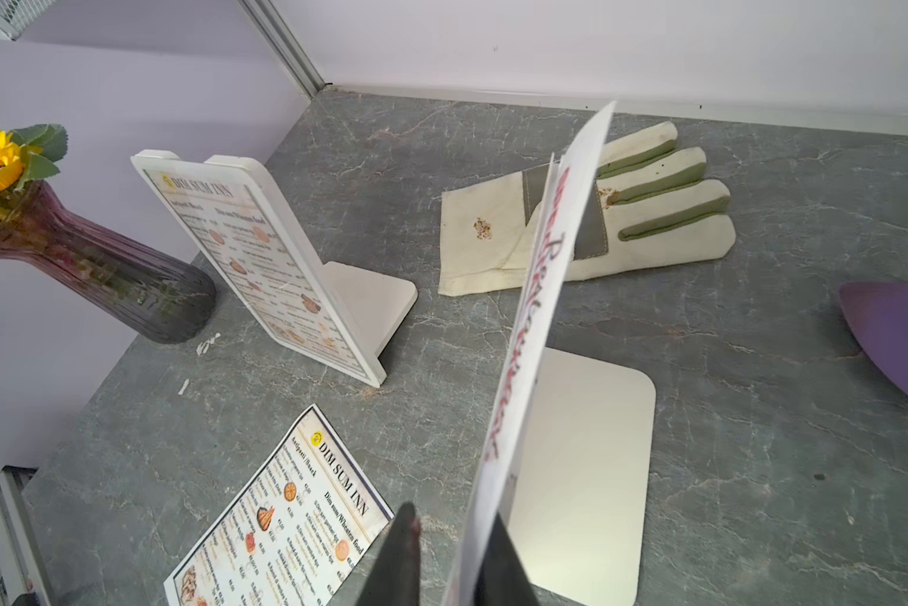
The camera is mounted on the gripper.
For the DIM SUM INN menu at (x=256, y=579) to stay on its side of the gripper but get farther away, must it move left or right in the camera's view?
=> Left
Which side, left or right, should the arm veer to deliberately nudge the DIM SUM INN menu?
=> Left
